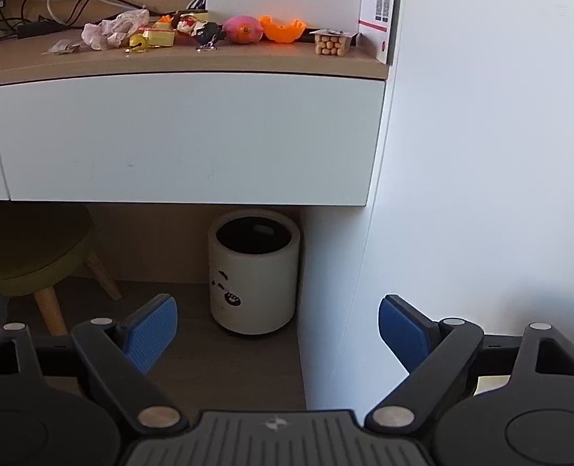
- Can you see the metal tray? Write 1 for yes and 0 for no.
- 0
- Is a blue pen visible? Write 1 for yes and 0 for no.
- 0
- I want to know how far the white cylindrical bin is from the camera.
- 38.0 in
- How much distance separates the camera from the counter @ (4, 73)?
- 13.7 in
